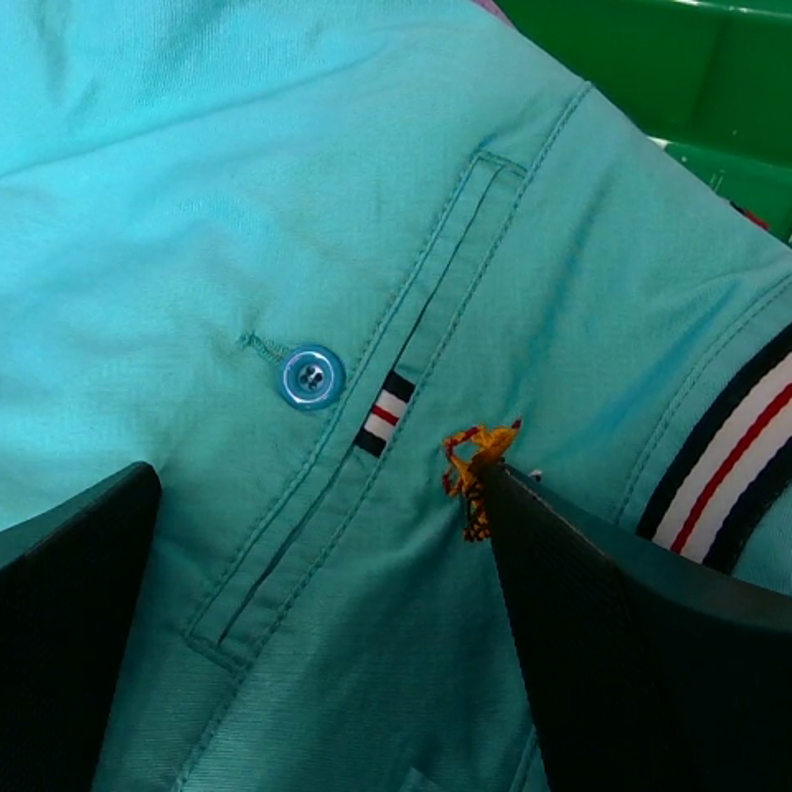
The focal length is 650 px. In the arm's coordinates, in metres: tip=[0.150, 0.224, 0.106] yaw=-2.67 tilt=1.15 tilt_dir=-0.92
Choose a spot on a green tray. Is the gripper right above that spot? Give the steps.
Green tray: pixel (740, 83)
Going straight down, the gripper lands at: (314, 467)
Error right in the picture ≈ 0.111 m
Error up in the picture ≈ 0.114 m
Picture right, in the arm's axes = (cos(yaw), sin(yaw)) = (cos(-2.67), sin(-2.67)) = (-0.891, -0.454)
Picture up, in the arm's axes = (-sin(yaw), cos(yaw)) = (0.454, -0.891)
Move = error right × picture right + error up × picture up = 0.111 × (-0.891, -0.454) + 0.114 × (0.454, -0.891) = (-0.047, -0.152) m
Target = tip + move = (0.150, 0.224) + (-0.047, -0.152) = (0.103, 0.072) m
Length of the move = √((-0.047)² + (-0.152)²) = 0.159 m
Lined up (within 0.02 m)? 0.159 ≥ 0.02, so no
